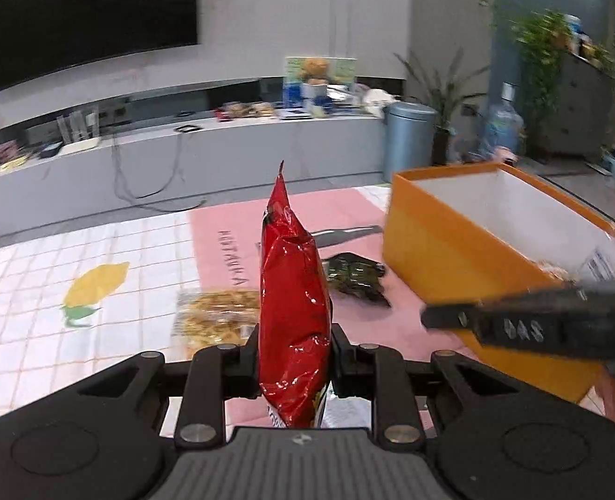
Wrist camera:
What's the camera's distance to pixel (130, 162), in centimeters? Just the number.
132.1
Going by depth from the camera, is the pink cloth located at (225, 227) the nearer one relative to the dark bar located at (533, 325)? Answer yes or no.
No.
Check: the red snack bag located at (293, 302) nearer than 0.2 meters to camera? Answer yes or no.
Yes.
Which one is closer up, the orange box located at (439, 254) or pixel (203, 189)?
orange box located at (439, 254)
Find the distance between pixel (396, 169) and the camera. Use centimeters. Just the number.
164.6
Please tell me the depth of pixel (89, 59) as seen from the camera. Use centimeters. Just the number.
114.0
